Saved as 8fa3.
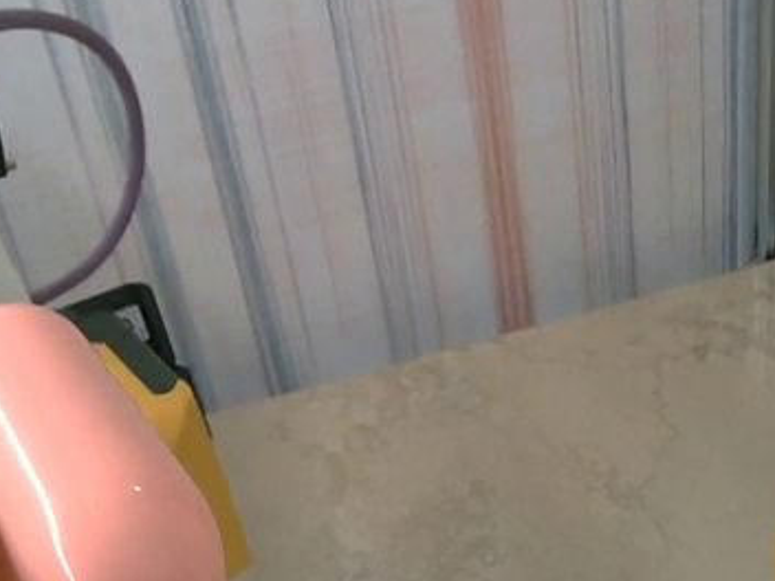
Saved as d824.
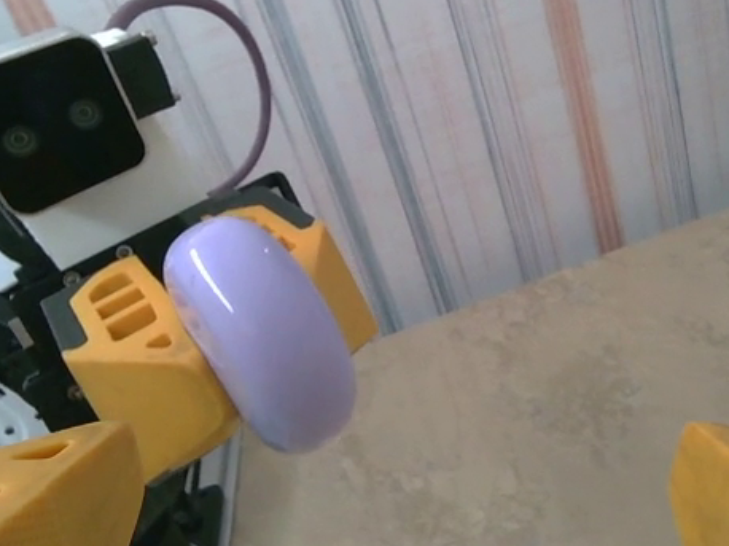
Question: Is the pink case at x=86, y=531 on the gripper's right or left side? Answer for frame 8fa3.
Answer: Left

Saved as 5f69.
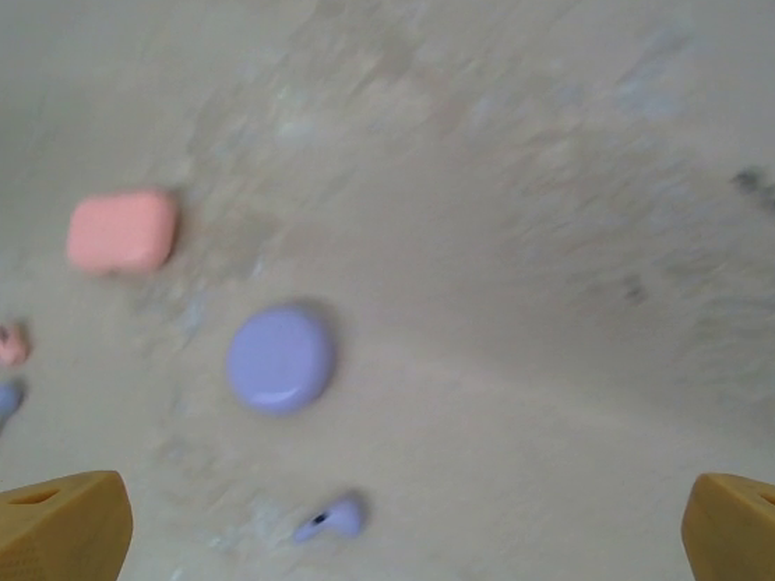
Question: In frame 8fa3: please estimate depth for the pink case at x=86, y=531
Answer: 3.3 inches

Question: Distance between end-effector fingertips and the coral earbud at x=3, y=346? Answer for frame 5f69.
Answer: 11.5 inches

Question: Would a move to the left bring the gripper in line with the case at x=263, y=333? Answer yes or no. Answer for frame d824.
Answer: Yes

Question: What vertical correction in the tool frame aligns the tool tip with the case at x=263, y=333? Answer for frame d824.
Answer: 0.3 inches up

